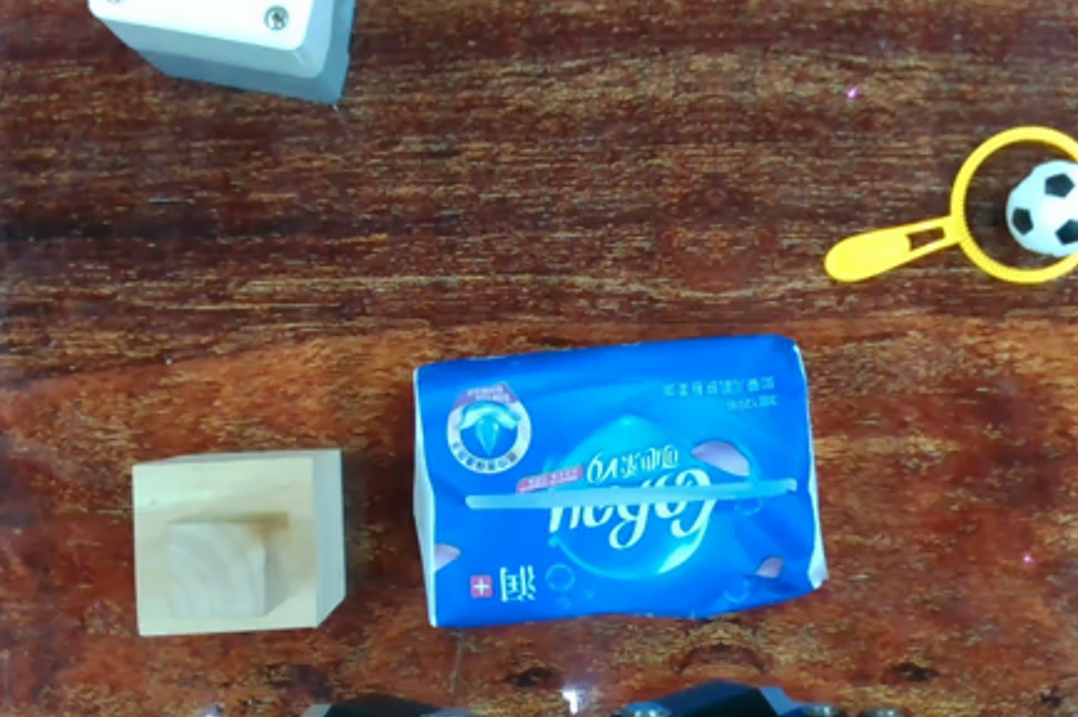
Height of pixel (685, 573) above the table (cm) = 4.8
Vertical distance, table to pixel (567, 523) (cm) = 5.3
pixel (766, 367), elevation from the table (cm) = 3.6
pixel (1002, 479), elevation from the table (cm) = 0.0
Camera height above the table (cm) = 44.6
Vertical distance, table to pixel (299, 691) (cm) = 0.0
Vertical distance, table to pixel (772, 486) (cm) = 4.9
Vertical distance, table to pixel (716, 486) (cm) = 5.0
